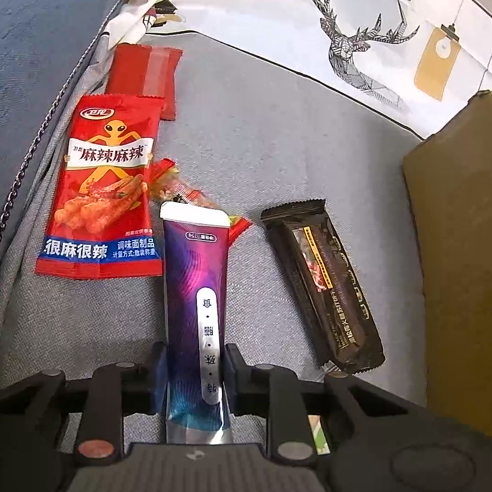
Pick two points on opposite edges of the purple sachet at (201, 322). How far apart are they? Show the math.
Actual size: about 2.7 cm
Opposite edges: (165, 323), (224, 322)
Apparent size = sqrt((224 - 165)^2 + (323 - 322)^2) = 59 px
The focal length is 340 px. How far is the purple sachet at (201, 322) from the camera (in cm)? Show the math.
Depth = focal length * actual size / apparent size = 340 * 2.7 / 59 = 15.6 cm
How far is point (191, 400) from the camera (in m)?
0.141
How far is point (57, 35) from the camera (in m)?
0.136
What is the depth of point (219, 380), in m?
0.142
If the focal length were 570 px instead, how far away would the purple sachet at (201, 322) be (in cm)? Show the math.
Depth = focal length * actual size / apparent size = 570 * 2.7 / 59 = 26.1 cm
